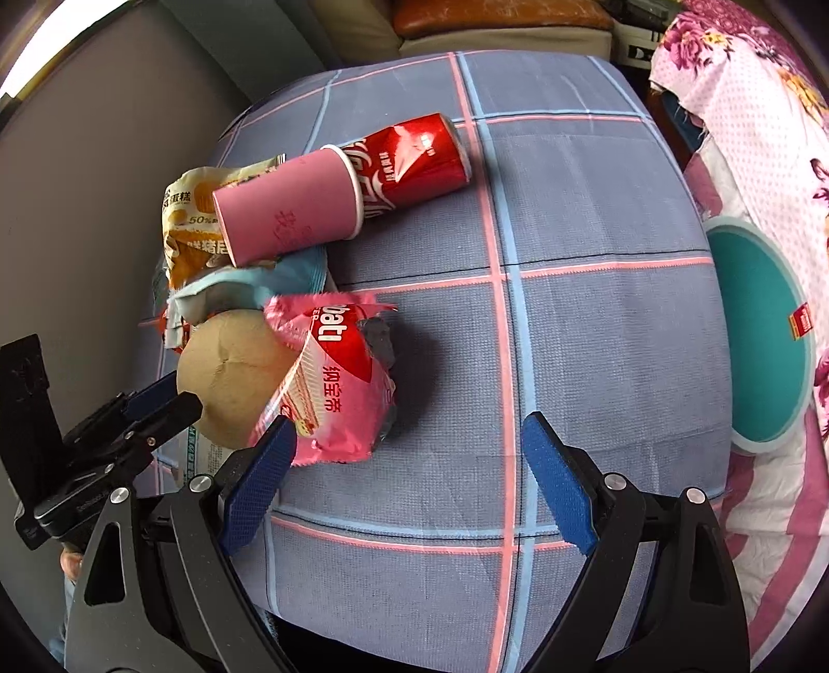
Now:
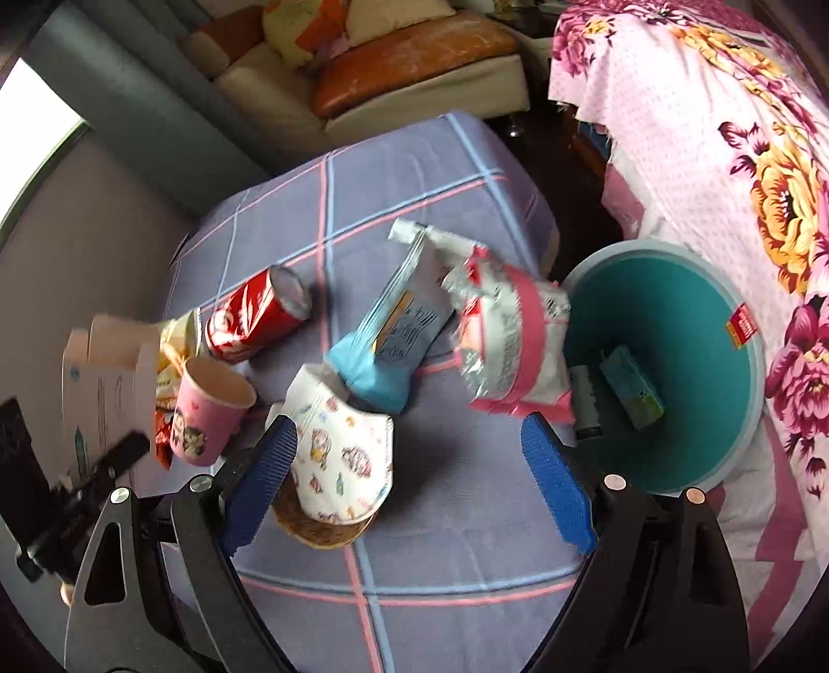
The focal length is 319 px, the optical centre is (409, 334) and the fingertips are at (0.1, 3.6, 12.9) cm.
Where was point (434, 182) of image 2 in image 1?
[594, 104]
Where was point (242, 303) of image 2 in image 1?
[388, 143]
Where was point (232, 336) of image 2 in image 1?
[369, 179]
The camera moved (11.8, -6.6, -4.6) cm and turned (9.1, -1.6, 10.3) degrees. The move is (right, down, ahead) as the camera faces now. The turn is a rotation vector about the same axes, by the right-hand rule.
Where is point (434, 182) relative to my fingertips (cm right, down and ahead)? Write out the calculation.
Same point in image 1: (594, 104)
Lens distortion: too large to triangulate
Depth ≈ 27.8 cm
Right of the camera ≈ 2.4 cm
Down from the camera ≈ -14.4 cm
From the fingertips = (right, down, depth) − fingertips = (2.4, -14.4, 27.8) − (0.1, 3.6, 12.9) = (2.3, -18.0, 14.9) cm
Would the fingertips close on that exact spot? no
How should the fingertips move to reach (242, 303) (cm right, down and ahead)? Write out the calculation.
Same point in image 1: (388, 143)
Lens distortion: too large to triangulate
Depth ≈ 25.1 cm
Right of the camera ≈ -14.6 cm
Down from the camera ≈ -2.7 cm
From the fingertips = (right, down, depth) − fingertips = (-14.6, -2.7, 25.1) − (0.1, 3.6, 12.9) = (-14.7, -6.3, 12.2) cm
Would the fingertips close on that exact spot? no
